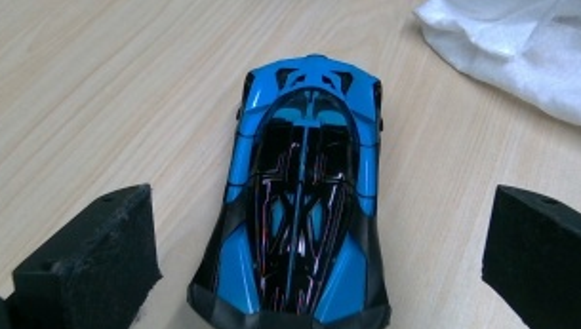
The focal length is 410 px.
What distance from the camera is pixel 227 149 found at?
210 millimetres

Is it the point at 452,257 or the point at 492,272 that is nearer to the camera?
the point at 492,272

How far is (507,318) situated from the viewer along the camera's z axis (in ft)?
0.529

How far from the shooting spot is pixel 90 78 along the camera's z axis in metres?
0.241

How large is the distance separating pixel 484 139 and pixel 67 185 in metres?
0.209

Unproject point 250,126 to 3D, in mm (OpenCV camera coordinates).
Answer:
(-18, -17, 182)

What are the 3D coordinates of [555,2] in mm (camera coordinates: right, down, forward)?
(136, -83, 217)

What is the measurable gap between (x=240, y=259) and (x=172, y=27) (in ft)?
0.581

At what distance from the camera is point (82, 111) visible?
0.749 ft

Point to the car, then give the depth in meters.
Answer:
(300, 200), 0.157 meters

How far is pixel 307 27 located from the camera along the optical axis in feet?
0.845

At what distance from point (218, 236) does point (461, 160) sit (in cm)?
12.3

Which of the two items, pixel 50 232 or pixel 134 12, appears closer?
pixel 50 232

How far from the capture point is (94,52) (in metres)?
0.254

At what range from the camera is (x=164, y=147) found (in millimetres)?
212

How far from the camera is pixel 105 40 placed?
25.9 centimetres

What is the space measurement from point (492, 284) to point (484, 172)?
0.115 metres

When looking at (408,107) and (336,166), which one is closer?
(336,166)
